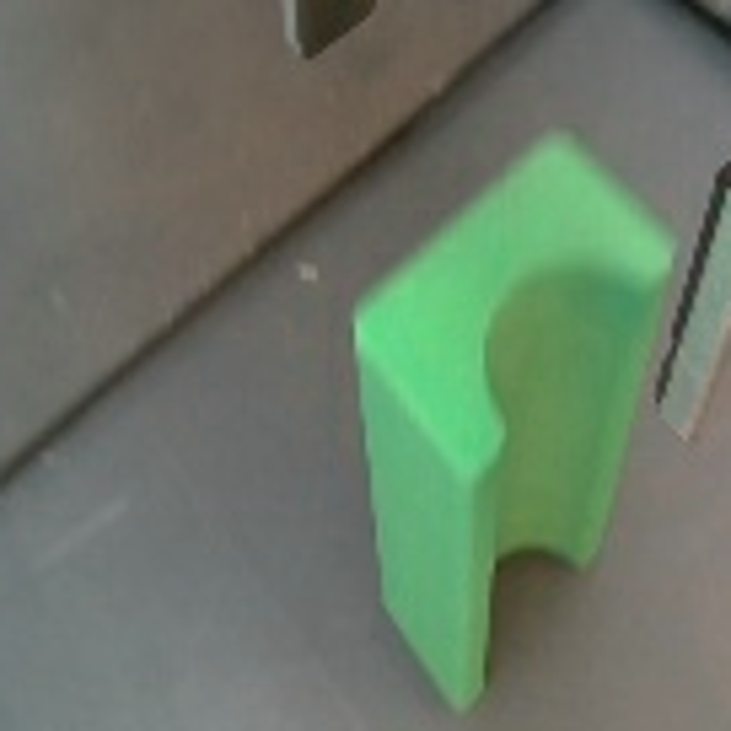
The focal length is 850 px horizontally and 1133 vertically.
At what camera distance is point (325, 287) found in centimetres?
29.7

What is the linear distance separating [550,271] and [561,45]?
0.197 m

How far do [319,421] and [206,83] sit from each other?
0.306 ft

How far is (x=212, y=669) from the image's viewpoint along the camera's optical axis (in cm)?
24.2

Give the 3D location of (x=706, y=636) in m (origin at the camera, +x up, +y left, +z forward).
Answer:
(-0.058, -0.097, 0.232)

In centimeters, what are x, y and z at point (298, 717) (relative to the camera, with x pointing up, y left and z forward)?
(-7.2, 1.8, 23.4)

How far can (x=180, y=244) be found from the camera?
284 mm

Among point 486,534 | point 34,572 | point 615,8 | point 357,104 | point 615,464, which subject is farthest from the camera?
point 615,8

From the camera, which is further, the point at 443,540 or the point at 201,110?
the point at 201,110

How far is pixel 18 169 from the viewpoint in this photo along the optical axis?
10.34 inches

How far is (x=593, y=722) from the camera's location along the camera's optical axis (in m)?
0.226

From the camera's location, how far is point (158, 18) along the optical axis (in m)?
0.277

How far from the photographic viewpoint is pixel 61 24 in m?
0.265

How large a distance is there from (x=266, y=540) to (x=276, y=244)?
88mm

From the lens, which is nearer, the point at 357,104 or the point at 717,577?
the point at 717,577

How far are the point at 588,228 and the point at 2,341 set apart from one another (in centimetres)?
18.2

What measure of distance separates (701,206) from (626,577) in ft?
0.384

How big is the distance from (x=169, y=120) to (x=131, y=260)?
0.036 meters

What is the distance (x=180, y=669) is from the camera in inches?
9.58

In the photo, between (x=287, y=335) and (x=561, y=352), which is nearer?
(x=561, y=352)

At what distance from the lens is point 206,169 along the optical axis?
287mm

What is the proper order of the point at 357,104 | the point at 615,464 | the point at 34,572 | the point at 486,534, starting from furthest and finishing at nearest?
1. the point at 357,104
2. the point at 34,572
3. the point at 615,464
4. the point at 486,534

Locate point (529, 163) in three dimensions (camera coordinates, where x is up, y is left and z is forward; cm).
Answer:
(3.3, -3.6, 17.9)
